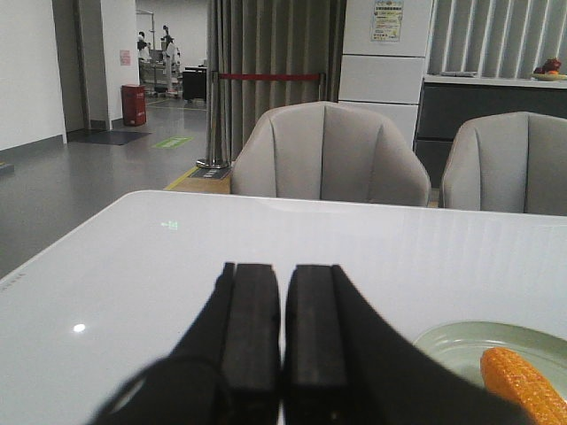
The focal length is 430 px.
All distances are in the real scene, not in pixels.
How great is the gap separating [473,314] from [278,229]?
1.133 ft

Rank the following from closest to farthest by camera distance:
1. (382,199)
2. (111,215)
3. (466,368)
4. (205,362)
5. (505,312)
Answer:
(205,362) → (466,368) → (505,312) → (111,215) → (382,199)

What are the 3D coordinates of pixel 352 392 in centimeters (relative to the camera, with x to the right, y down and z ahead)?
(1.1, 3.3, 7.1)

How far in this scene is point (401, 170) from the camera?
1.122m

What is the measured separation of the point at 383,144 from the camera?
1163 millimetres

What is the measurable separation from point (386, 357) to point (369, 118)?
1.168 m

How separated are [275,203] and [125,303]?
0.435m

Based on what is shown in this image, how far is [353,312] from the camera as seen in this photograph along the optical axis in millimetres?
86

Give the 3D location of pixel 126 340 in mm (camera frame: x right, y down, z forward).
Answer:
(-159, 148, 440)

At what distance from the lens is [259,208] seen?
2.812ft

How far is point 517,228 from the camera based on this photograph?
0.800 metres

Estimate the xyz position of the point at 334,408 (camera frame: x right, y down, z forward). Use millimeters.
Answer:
(9, 37, 74)

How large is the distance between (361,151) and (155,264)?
0.735m

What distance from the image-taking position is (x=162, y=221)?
763mm

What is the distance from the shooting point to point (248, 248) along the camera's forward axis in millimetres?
672

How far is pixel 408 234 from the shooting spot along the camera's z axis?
758mm

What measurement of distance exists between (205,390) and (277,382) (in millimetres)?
14

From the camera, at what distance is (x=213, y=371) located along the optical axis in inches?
2.74

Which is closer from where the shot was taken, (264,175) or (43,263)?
(43,263)

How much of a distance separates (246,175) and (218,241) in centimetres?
45.5

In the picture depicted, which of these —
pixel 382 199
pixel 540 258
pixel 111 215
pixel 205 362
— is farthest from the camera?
pixel 382 199

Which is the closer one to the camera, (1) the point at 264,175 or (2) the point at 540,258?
(2) the point at 540,258

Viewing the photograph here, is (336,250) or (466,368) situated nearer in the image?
(466,368)
